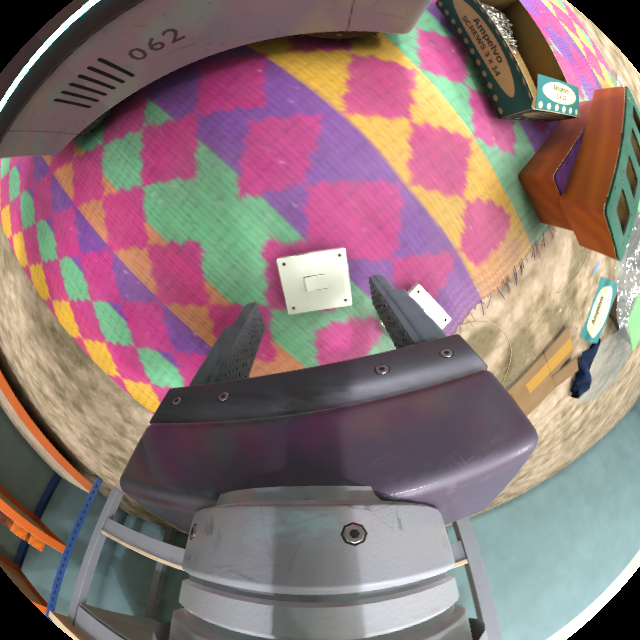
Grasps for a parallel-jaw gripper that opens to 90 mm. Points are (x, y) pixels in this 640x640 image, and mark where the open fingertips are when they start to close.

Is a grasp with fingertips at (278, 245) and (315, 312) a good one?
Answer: Yes

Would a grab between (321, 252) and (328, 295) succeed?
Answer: No

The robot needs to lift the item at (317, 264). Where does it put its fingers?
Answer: [[273, 283], [357, 269]]

